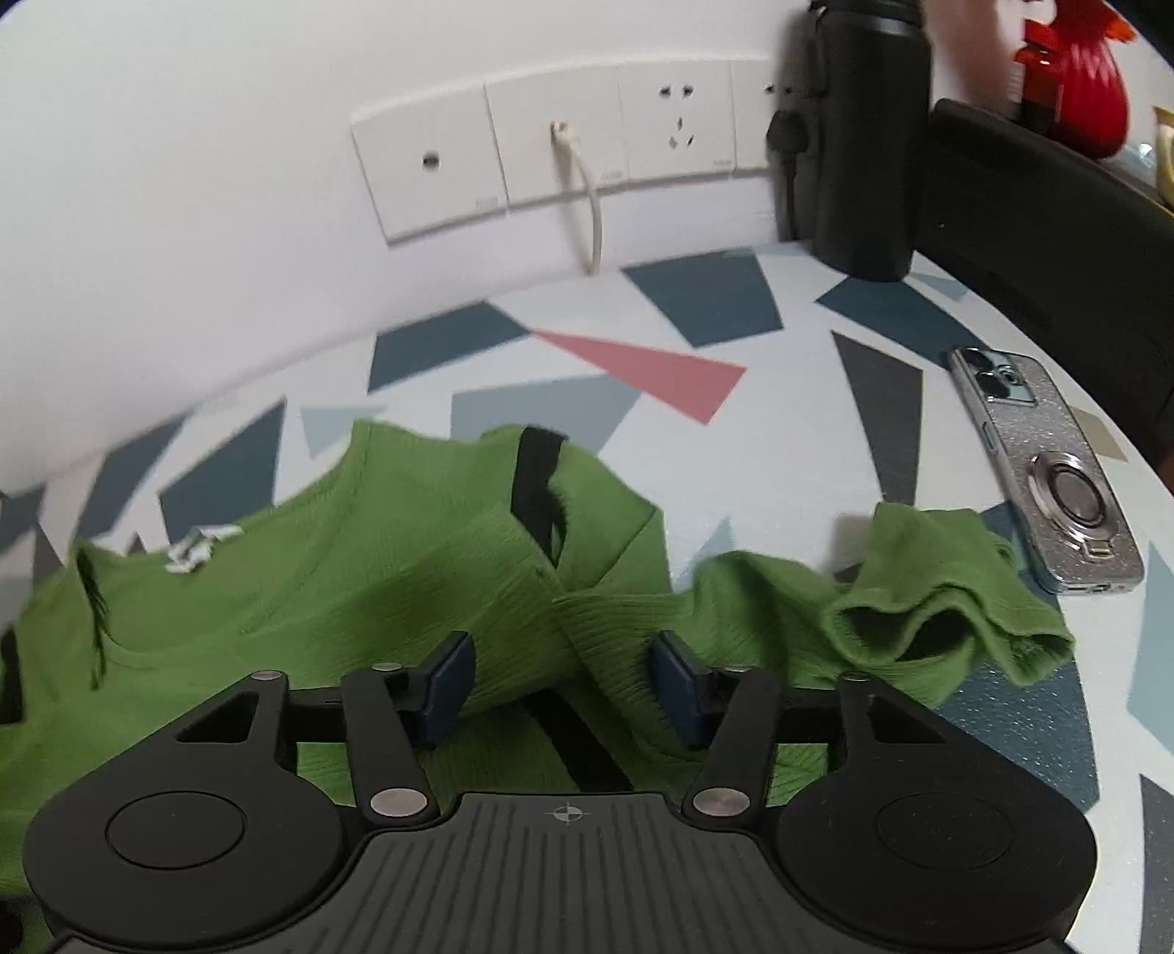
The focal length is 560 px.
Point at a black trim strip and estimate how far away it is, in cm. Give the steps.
Location: (536, 485)
Edges: (511, 496), (558, 496)
Size in pixels = 558 − 511 = 47 px
Real size ≈ 2.0 cm
Depth = focal length × real size ÷ size in pixels = 560 × 2.0 ÷ 47 = 23.8 cm
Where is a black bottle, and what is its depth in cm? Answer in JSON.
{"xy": [865, 140], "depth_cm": 26.0}
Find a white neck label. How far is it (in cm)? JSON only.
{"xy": [194, 547], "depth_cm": 24.5}
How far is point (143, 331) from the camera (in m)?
0.301
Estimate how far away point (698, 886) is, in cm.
4.5
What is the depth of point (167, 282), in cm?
28.5
